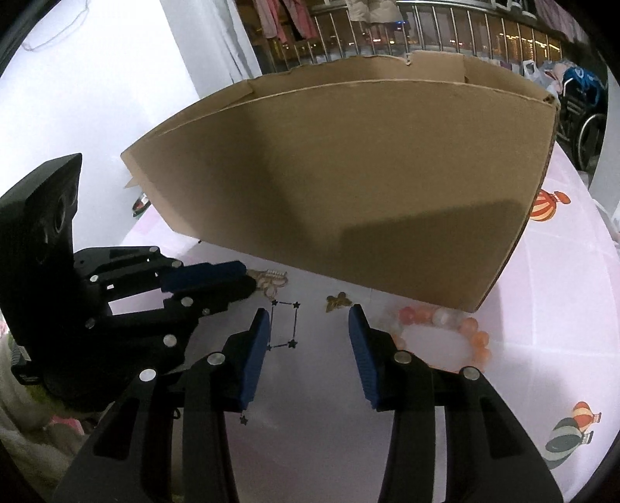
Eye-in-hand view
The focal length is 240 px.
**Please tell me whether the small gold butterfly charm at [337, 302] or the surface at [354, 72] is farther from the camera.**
the surface at [354, 72]

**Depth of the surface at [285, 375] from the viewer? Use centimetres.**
about 11.9 centimetres

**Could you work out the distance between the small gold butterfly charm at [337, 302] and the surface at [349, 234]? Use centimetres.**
about 5.0 centimetres

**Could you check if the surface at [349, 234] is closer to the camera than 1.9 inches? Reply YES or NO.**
NO

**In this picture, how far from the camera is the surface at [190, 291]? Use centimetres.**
about 12.9 centimetres

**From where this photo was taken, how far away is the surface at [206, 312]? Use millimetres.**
about 130 millimetres

